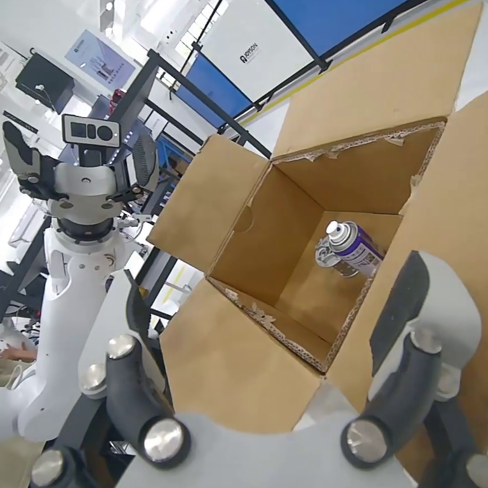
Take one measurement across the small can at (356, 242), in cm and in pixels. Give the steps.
Physical span ~ 4.4 cm
Edges: (340, 258), (366, 233)
Apparent span = sqrt((366 - 340)**2 + (258 - 233)**2) = 36 px
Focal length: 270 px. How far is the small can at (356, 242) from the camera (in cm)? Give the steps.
Distance = focal length * physical span / apparent span = 270 * 4.4 / 36 = 33.0 cm
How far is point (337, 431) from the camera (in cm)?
6.0
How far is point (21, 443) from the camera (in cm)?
64.2
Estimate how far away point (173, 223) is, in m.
0.456
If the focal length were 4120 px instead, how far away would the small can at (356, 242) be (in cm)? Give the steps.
Distance = focal length * physical span / apparent span = 4120 * 4.4 / 36 = 503.6 cm
